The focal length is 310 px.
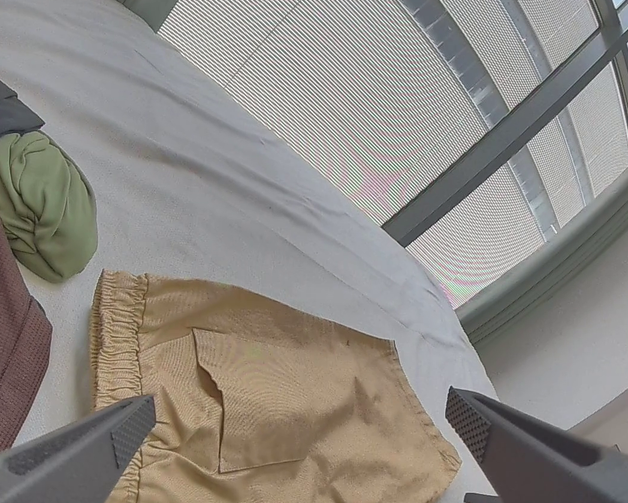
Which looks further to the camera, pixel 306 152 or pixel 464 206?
pixel 464 206

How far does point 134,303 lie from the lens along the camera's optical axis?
18.8 centimetres

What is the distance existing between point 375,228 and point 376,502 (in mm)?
1064

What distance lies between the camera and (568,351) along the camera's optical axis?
151.3 centimetres

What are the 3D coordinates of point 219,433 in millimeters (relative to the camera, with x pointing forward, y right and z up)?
(173, -58, -115)

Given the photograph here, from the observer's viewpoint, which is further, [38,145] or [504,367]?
[504,367]

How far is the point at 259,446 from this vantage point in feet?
0.646

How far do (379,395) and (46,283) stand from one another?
0.421 m

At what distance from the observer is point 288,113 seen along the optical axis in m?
1.149

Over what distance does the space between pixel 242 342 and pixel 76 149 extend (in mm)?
275

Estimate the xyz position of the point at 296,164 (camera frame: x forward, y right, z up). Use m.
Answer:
(0.964, -0.053, 0.277)

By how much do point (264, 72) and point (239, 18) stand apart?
21.6cm

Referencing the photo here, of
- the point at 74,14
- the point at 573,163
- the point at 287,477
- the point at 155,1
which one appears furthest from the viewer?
the point at 573,163

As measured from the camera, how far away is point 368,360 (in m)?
0.469

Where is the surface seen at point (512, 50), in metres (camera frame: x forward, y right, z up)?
(1.104, 0.902, 0.887)

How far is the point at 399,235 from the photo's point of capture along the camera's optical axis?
4.879ft

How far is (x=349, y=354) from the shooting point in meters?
0.430

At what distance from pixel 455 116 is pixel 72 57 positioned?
1.405 metres

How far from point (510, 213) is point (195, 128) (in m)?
1.590

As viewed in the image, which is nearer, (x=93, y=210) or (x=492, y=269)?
(x=93, y=210)

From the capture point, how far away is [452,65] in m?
1.124

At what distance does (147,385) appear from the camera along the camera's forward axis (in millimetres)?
168

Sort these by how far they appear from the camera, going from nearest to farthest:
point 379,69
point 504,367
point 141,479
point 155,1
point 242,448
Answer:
point 141,479, point 242,448, point 155,1, point 379,69, point 504,367
